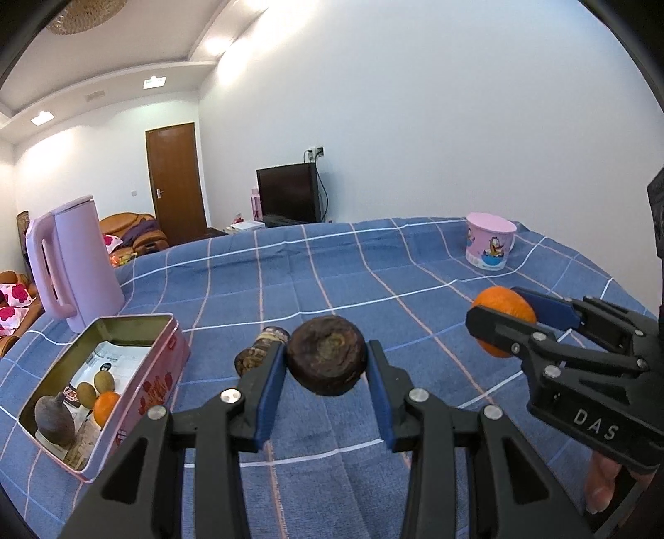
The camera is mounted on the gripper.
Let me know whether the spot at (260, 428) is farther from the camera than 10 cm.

no

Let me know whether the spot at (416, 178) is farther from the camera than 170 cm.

no

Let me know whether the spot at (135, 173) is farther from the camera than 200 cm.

yes

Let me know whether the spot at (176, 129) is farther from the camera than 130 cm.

yes

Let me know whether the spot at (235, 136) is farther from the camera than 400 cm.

no

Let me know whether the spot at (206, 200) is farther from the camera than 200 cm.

yes

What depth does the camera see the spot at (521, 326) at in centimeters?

9

